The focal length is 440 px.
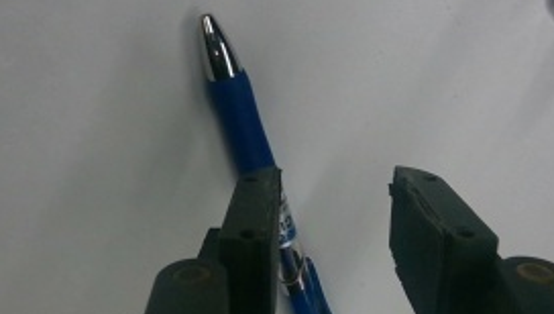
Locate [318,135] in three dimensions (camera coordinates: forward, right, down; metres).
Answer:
(0.149, 0.014, -0.007)

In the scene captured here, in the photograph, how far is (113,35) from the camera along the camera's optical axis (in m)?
0.115

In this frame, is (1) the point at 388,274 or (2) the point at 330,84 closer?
(2) the point at 330,84

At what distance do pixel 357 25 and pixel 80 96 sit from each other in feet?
0.275

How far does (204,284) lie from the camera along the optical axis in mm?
68

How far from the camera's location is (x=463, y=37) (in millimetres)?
159

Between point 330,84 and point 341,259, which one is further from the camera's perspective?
point 341,259

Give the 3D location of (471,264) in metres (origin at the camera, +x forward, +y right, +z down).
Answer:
(0.067, 0.031, 0.017)

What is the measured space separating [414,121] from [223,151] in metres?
0.073

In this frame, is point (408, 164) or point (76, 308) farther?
point (408, 164)

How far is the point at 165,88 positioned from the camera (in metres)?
0.124

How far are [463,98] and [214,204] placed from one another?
0.337 feet

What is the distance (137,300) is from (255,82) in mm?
80

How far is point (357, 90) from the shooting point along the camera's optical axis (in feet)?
0.488

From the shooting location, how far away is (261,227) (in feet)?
0.259

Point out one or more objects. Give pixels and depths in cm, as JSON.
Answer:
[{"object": "blue pen", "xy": [245, 133], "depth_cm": 12.7}]

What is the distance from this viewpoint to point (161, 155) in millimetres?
130

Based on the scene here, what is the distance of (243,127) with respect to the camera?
0.413ft
